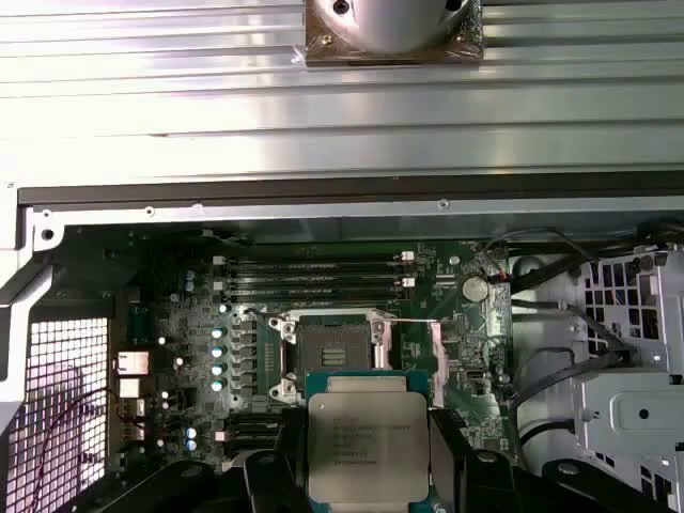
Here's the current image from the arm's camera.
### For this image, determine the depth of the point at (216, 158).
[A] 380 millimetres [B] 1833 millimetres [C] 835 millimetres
[A] 380 millimetres

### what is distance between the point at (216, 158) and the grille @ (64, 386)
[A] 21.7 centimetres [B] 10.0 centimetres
[A] 21.7 centimetres

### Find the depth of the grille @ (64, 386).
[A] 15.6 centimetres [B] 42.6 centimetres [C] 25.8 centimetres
[C] 25.8 centimetres

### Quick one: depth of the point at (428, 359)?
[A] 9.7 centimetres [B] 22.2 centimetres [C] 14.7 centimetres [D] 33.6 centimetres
[D] 33.6 centimetres

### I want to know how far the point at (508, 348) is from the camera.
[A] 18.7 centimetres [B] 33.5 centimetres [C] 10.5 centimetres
[B] 33.5 centimetres

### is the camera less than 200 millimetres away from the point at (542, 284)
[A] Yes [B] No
[B] No

